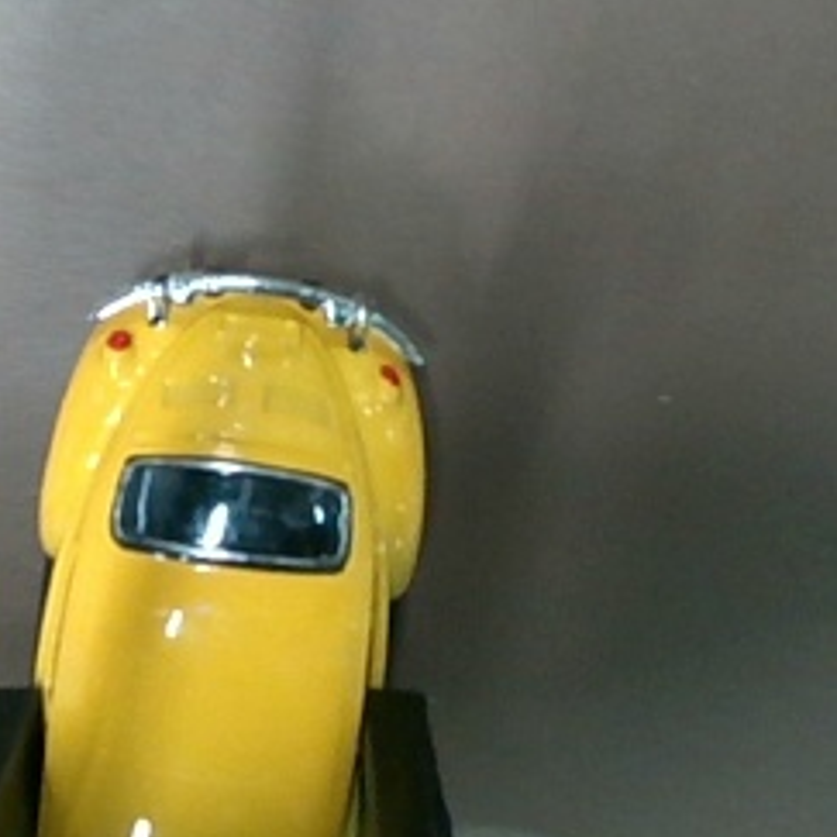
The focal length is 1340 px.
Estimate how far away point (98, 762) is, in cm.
14.6
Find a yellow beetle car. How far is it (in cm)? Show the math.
Location: (239, 446)
Opposite edges: (39, 664), (362, 695)
Span in pixels = sqrt((362 - 39)^2 + (695 - 664)^2) = 324 px
Actual span: about 3.7 cm
Depth = focal length * actual span / span in pixels = 1340 * 3.7 / 324 = 15.3 cm
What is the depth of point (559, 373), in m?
0.174
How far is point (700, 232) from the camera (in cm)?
17.1
